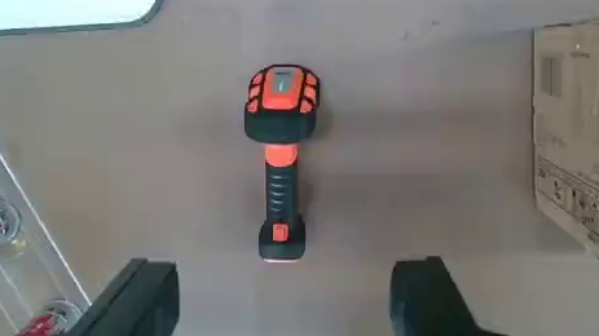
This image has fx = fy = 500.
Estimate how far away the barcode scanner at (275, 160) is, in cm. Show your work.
Actual size ~ 20.0 cm
Endpoints: (266, 260), (285, 65)
Size in pixels = sqrt((285 - 266)**2 + (260 - 65)**2) = 196 px
Depth = focal length * actual size / size in pixels = 500 * 20.0 / 196 = 51.0 cm
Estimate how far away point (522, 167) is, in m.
0.551
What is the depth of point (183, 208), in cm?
56.7
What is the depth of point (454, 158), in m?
0.552
